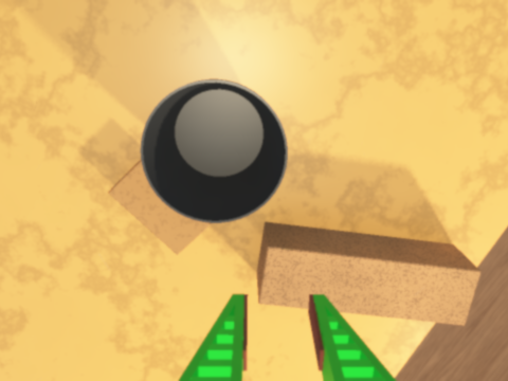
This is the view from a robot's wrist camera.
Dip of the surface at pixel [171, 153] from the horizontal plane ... 76°
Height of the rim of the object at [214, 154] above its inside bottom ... 6 cm
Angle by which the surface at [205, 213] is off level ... 86°
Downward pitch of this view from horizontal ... 72°
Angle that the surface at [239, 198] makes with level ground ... 81°
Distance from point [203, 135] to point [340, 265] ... 13 cm
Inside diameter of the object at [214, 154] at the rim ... 8 cm
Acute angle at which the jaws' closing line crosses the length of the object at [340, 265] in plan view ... 7°
